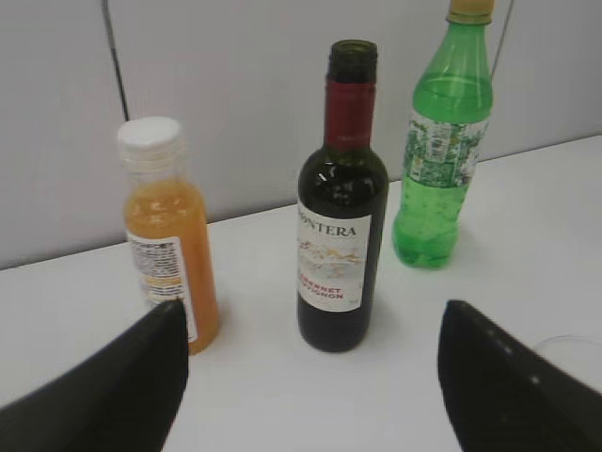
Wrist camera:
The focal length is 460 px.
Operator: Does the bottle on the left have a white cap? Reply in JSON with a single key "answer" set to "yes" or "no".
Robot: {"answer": "yes"}
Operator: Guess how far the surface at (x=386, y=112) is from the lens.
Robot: 19.2 in
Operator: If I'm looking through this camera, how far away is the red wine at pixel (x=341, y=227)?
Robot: 10.1 in
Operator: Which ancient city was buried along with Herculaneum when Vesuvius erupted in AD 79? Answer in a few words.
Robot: Pompeii
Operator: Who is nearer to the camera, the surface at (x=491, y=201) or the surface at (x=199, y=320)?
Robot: The surface at (x=199, y=320)
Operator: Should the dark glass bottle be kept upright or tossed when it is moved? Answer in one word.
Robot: upright
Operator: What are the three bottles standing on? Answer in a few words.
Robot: a white surface
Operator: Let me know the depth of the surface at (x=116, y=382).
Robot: 3.2 in
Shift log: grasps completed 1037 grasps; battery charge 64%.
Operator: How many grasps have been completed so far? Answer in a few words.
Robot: 1037 grasps
